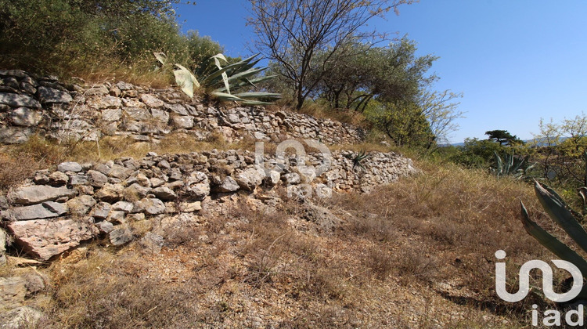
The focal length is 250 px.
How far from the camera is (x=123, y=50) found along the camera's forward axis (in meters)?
5.32

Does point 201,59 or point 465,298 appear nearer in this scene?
point 465,298

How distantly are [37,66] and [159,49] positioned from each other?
2533 millimetres

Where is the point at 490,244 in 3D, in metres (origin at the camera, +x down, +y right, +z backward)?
(1.17, 2.87, -3.67)

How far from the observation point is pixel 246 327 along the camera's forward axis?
1979mm

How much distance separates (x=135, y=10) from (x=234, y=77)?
2.30 m

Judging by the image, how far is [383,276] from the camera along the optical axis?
2.78 metres

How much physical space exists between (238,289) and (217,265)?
16.7 inches

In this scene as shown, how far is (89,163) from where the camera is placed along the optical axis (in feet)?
9.71

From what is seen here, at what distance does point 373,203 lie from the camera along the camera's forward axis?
526 centimetres

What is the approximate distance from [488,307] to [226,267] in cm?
260

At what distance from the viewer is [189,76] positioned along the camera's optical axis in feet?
17.8

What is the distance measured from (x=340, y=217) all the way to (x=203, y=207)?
2.31m

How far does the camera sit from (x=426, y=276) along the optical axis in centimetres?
282

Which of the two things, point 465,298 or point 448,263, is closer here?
point 465,298

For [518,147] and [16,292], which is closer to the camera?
[16,292]

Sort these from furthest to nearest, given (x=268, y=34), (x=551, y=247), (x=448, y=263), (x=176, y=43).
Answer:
(x=268, y=34) > (x=176, y=43) > (x=448, y=263) > (x=551, y=247)

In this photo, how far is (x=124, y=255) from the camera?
2617 millimetres

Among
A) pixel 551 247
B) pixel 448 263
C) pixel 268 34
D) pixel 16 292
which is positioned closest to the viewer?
pixel 16 292

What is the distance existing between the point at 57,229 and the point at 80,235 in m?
0.18

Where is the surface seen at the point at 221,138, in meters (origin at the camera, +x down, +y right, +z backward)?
(-0.56, -1.54, -5.42)

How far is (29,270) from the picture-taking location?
2.10 meters

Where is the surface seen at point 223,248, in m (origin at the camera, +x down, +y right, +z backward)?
(0.99, -0.82, -2.96)
